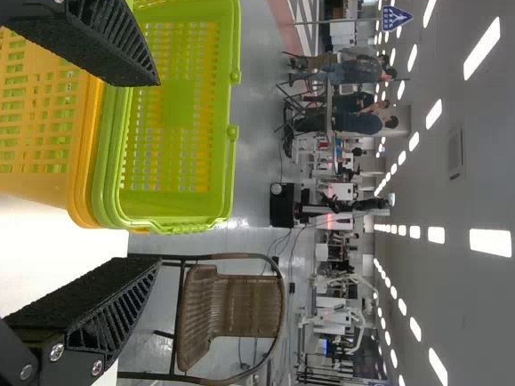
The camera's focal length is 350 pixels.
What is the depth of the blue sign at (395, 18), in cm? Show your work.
Actual size ≈ 50.0 cm
Endpoints: (382, 18), (412, 18)
Size in pixels = 412 − 382 = 30 px
Depth = focal length × actual size ÷ size in pixels = 350 × 50.0 ÷ 30 = 583.3 cm
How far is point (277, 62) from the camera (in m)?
5.055
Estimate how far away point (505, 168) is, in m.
3.840
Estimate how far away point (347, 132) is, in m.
6.097
